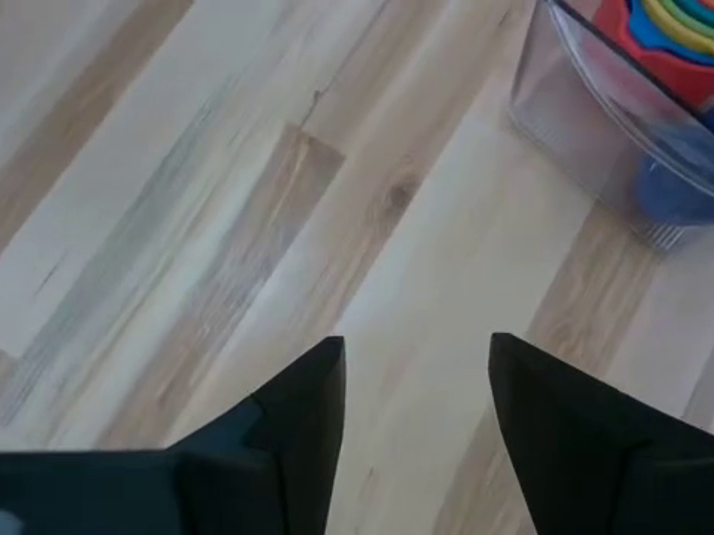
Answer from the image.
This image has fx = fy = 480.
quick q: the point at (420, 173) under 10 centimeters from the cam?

No.

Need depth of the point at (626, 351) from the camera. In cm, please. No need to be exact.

25 centimeters.

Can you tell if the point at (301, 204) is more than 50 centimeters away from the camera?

No.

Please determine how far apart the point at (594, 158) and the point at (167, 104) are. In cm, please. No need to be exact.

25 centimeters.

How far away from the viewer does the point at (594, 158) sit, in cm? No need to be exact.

27 centimeters.

